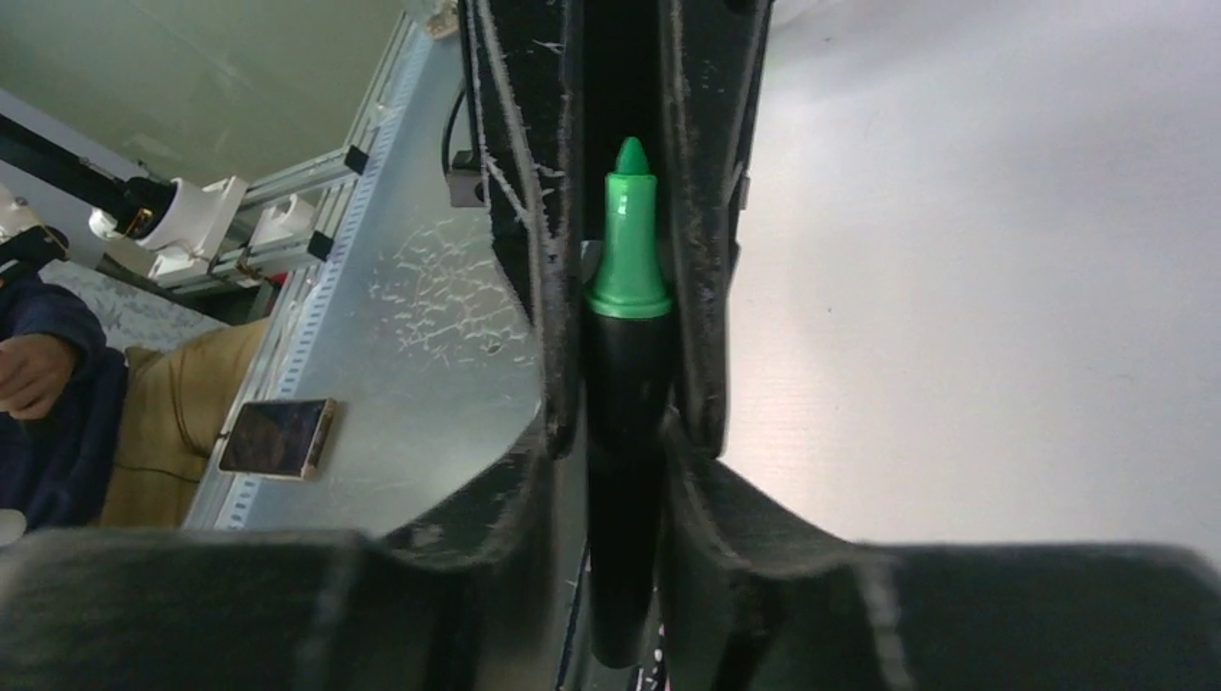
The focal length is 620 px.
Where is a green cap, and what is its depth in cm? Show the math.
Location: (625, 295)
Endpoints: (612, 173), (631, 318)
Span in pixels = √((631 - 612)² + (318 - 173)²) = 146 px
Physical span ≈ 2.5 cm
Distance = focal length · physical span / span in pixels = 620 · 2.5 / 146 = 10.6 cm
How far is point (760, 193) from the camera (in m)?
0.42
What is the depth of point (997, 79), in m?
0.36
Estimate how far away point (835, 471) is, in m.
0.32
